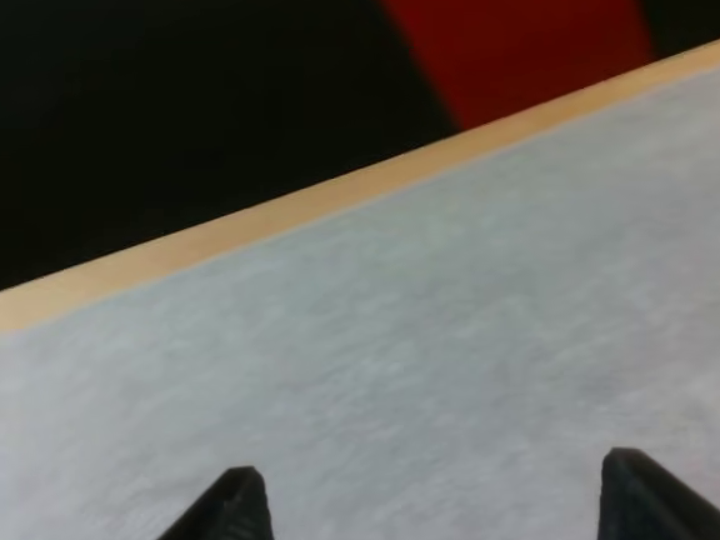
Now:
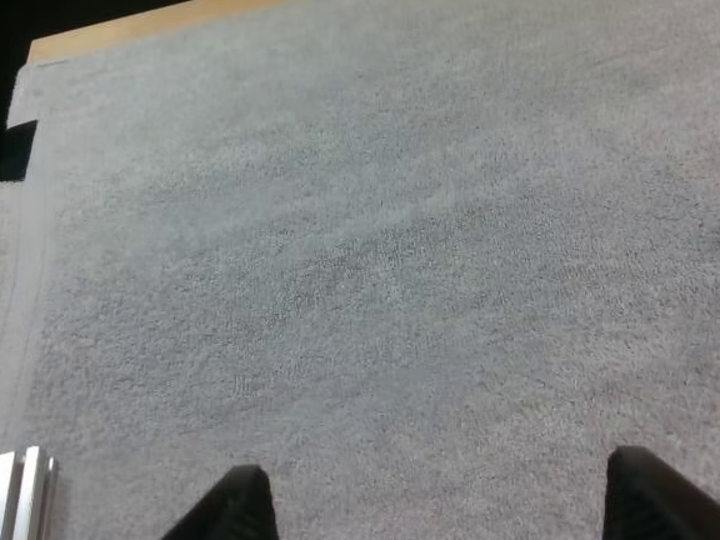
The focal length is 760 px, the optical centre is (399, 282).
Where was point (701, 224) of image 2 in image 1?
out of view
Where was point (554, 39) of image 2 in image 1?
[488, 324]
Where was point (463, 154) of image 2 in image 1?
[422, 508]
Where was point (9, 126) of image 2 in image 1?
out of view
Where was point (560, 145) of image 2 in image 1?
[530, 486]
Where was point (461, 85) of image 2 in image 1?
[400, 399]
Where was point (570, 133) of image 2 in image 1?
[537, 465]
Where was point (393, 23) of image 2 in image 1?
[304, 307]
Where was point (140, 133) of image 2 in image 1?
[14, 506]
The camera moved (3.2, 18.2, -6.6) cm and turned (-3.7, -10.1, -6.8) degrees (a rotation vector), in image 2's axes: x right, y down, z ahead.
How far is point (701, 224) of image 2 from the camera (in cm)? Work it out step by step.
In image 1: out of view, so can't triangulate
Depth by eye ≈ 41.5 cm
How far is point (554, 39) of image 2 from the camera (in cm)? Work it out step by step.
In image 1: (488, 324)
Lens distortion: small
Corrected for the turn = (488, 324) rotated by (3.7, 10.1, 6.8) degrees = (625, 294)
Parallax in y = 294 - 39 = 255 px
Pixels from centre = 294 - 282 = 12 px
Depth = (focal length * move down - pixels from centre * move ahead) / parallax = (760 * 18.2 - 12 * (-6.6)) / 255 = (13832 - (-79.2)) / 255 = 13911.2 / 255 = 54.6 cm
